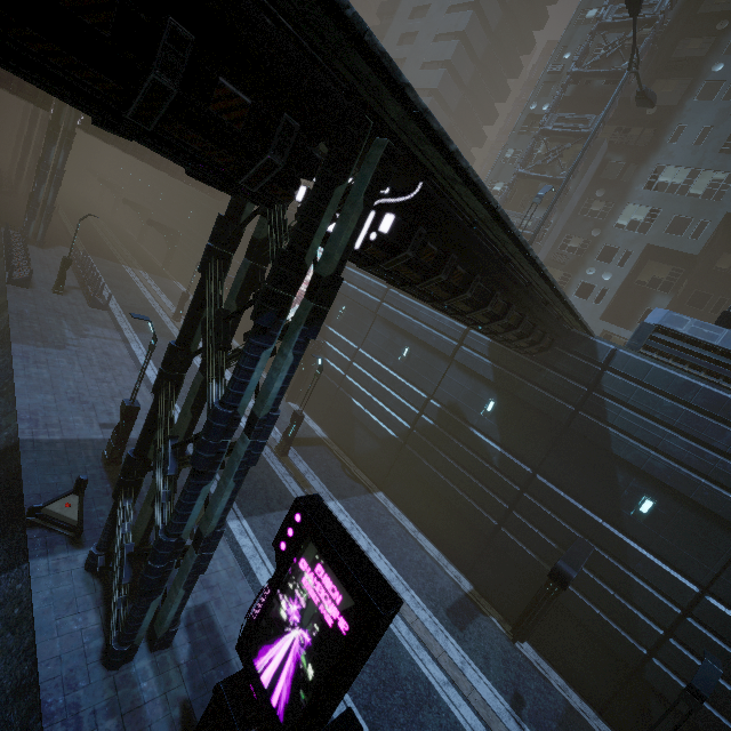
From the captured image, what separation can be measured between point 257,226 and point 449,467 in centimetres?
1420

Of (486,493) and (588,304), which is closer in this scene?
(486,493)

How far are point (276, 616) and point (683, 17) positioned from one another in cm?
4292

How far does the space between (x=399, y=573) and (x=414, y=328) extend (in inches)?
472

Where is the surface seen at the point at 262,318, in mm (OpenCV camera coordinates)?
(-1736, -796, 6137)

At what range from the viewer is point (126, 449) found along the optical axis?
556 inches

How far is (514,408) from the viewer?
16547 millimetres

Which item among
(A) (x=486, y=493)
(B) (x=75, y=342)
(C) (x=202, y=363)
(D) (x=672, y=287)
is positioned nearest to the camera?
(C) (x=202, y=363)

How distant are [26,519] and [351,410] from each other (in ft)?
49.4

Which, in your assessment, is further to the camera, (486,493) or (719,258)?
(719,258)

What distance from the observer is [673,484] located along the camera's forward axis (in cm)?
1262

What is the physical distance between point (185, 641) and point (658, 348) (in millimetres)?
17864

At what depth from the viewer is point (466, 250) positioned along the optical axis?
808 centimetres

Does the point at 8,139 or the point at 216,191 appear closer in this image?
the point at 216,191

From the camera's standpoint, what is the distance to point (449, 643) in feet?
42.3

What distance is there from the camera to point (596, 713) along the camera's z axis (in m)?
13.2

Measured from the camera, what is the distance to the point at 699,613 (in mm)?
11773

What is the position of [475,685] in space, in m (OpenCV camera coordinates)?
(3.58, 10.42, 11.88)

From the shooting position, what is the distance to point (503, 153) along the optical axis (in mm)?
34094

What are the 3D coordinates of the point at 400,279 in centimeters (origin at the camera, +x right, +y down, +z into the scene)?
(80, -197, 835)

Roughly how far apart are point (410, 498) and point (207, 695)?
40.7 feet

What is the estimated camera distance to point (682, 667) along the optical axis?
11.8 metres

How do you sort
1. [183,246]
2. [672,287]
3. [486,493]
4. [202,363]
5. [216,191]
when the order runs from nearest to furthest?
1. [202,363]
2. [486,493]
3. [672,287]
4. [216,191]
5. [183,246]
